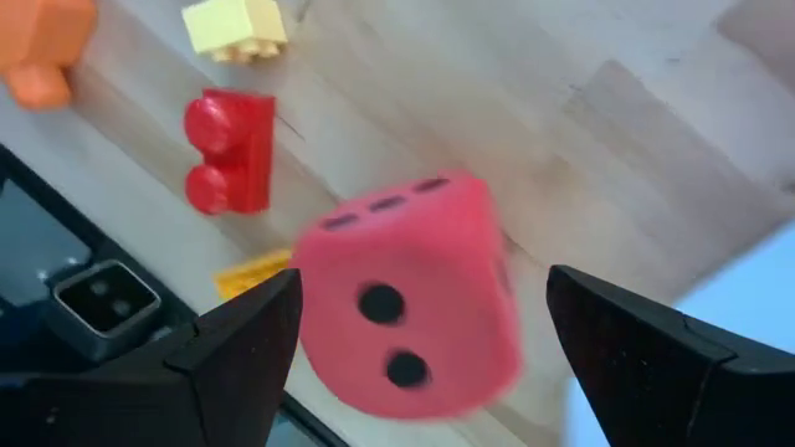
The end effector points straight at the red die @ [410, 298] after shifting 6mm left and 16mm down.
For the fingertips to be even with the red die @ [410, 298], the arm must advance 22mm.
